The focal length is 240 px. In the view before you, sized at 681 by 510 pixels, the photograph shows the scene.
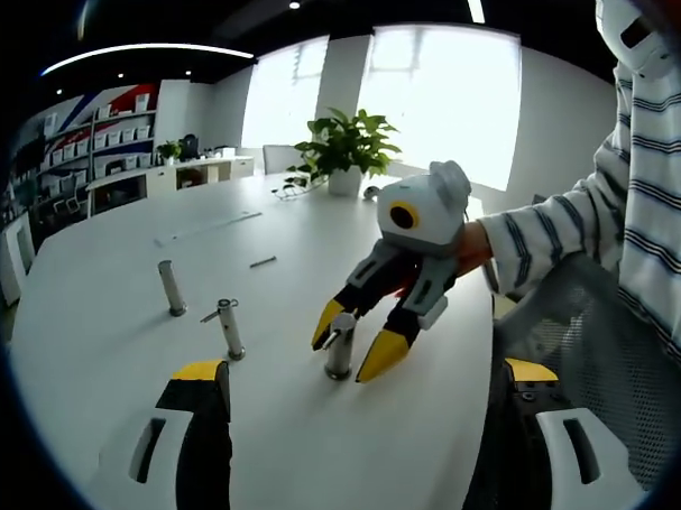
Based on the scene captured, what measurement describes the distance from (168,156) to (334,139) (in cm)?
286.6

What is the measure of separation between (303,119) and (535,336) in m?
3.564

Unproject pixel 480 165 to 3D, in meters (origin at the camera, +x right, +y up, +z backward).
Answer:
(1.380, 0.914, -1.948)

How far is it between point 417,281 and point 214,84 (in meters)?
6.235

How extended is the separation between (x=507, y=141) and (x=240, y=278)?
8.270 ft

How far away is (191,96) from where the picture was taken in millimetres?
3641

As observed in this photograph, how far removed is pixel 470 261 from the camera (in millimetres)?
224

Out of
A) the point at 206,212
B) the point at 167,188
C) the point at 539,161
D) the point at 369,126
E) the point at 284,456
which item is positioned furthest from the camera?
the point at 167,188

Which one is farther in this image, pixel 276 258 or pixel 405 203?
pixel 276 258

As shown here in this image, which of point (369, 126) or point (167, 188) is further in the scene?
point (167, 188)

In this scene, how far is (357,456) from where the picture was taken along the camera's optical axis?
0.127 metres

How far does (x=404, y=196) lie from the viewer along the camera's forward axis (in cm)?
18.5

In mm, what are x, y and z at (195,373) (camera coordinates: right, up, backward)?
(-65, -51, -81)

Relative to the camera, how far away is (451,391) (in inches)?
7.20

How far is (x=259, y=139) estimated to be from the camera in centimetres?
357.7

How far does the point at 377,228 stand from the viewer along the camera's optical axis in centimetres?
60.2

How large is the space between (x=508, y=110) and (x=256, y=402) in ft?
8.911

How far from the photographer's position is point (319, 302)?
29.9cm

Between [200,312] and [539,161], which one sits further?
[539,161]

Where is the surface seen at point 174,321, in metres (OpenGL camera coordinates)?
(-0.200, -0.076, -0.224)

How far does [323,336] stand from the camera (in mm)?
199

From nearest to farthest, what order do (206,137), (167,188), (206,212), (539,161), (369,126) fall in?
(206,212) → (369,126) → (539,161) → (167,188) → (206,137)

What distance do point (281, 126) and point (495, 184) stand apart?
310.7 centimetres
